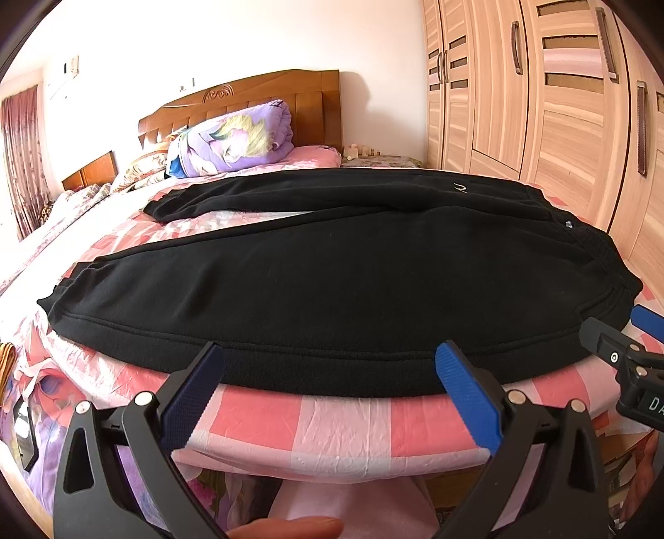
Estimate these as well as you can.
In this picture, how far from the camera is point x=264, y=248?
294 millimeters
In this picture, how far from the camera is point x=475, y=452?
112 millimeters
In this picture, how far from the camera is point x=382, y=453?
120 millimeters
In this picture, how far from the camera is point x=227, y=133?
1101 millimeters
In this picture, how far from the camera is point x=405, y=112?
1532 millimeters
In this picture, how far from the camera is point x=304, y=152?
1389 millimeters
